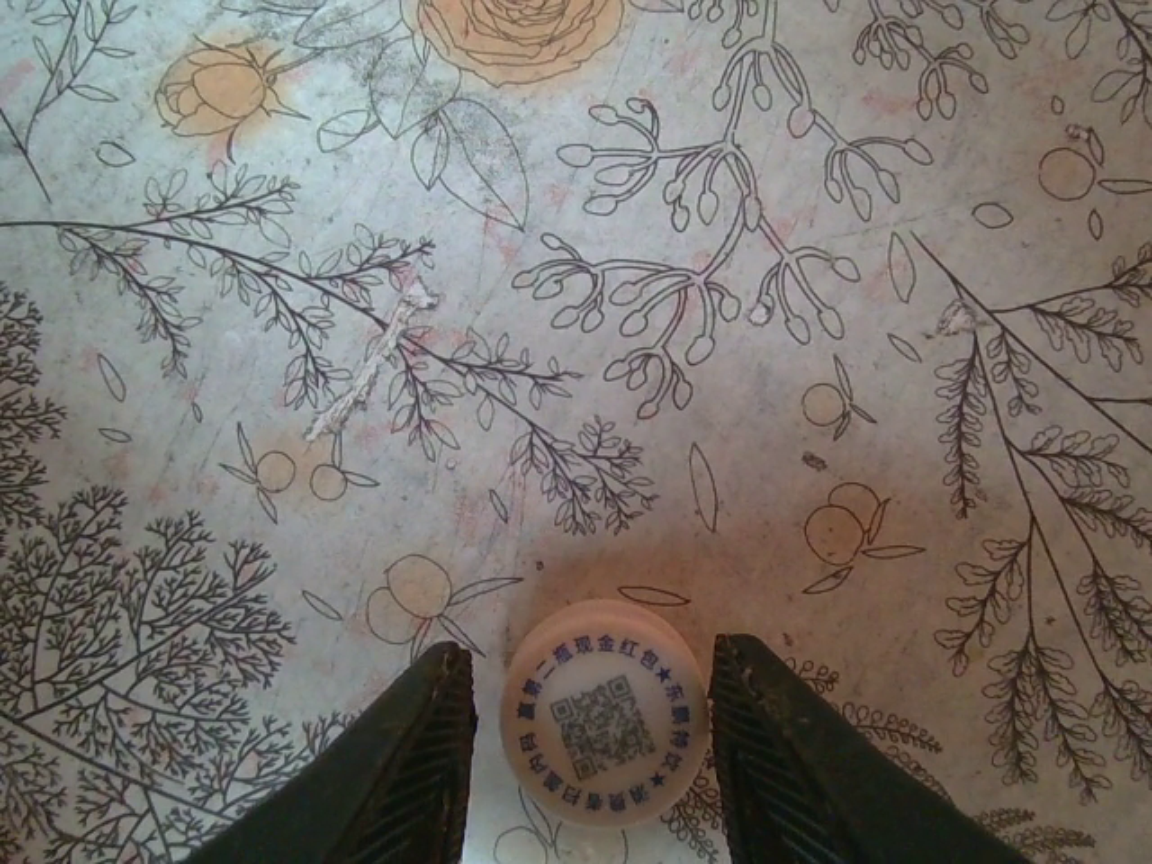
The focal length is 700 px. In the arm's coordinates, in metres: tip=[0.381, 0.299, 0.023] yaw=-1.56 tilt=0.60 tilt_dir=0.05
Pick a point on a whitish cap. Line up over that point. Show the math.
Whitish cap: pixel (607, 719)
Where the gripper would land: (593, 671)
Offset right in the picture ~ 0.002 m
Offset up in the picture ~ -0.006 m
Picture right, in the arm's axes = (cos(yaw), sin(yaw)) = (cos(-1.56), sin(-1.56)) = (0.011, -1.000)
Picture up, in the arm's axes = (-sin(yaw), cos(yaw)) = (1.000, 0.011)
Move = offset right * picture right + offset up * picture up = 0.002 * (0.011, -1.000) + (-0.006) * (1.000, 0.011) = (-0.006, -0.002) m
Target = tip + move = (0.381, 0.299) + (-0.006, -0.002) = (0.375, 0.297) m
Distance to move = sqrt((-0.006)**2 + (-0.002)**2) = 0.006 m
Lined up before moving (within 0.02 m)? 0.006 < 0.02, so yes
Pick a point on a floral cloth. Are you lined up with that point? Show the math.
Floral cloth: pixel (542, 270)
Where the gripper would land: (593, 671)
Offset right in the picture ~ -0.007 m
Offset up in the picture ~ 0.062 m
Picture right, in the arm's axes = (cos(yaw), sin(yaw)) = (cos(-1.56), sin(-1.56)) = (0.011, -1.000)
Picture up, in the arm's axes = (-sin(yaw), cos(yaw)) = (1.000, 0.011)
Move = offset right * picture right + offset up * picture up = -0.007 * (0.011, -1.000) + 0.062 * (1.000, 0.011) = (0.062, 0.008) m
Target = tip + move = (0.381, 0.299) + (0.062, 0.008) = (0.443, 0.307) m
Distance to move = sqrt(0.062**2 + 0.008**2) = 0.063 m
Lined up (within 0.02 m)? 0.063 >= 0.02, so no
